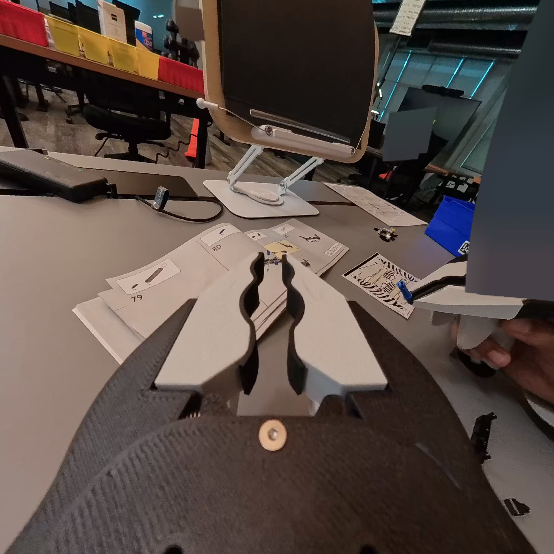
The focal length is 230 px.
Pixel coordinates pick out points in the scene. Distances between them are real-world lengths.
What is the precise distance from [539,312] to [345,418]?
18.8cm

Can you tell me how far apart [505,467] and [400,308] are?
0.582 ft

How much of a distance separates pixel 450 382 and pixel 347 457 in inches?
10.71

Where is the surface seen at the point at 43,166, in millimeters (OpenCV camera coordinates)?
(-318, -151, 316)

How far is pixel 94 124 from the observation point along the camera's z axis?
58.67 inches

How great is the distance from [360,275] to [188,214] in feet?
0.944

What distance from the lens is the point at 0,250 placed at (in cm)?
21.6

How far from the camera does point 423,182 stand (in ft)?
14.891

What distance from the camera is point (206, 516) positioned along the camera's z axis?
0.131ft

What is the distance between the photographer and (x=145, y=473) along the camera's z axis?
4.4 cm

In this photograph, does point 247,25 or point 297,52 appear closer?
point 247,25

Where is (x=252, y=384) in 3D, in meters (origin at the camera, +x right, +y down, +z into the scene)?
(-0.016, 0.071, 0.154)

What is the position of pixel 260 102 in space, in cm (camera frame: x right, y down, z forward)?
(-2.3, -23.3, 31.0)

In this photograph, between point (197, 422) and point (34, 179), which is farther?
point (34, 179)

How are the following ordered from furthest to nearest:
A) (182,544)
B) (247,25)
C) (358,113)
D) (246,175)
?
(246,175) > (358,113) > (247,25) > (182,544)

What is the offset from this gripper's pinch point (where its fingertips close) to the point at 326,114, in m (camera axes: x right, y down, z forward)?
(0.080, -0.251, 0.227)

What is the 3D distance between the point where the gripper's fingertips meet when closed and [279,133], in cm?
25.6

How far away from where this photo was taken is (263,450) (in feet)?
0.157

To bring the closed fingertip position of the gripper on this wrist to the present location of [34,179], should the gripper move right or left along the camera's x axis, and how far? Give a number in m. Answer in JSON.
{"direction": "left", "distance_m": 0.309}

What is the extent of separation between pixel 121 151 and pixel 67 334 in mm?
2962

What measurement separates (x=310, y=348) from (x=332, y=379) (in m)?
0.012

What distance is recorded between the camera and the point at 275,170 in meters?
3.604

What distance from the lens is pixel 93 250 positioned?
25.1 cm

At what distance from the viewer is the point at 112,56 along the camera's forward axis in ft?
3.617

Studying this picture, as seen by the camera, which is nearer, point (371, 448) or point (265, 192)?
point (371, 448)

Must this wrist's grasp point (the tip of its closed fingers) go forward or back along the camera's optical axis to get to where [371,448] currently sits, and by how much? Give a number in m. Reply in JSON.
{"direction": "back", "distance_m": 0.104}

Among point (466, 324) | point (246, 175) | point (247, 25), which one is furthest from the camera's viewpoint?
point (246, 175)
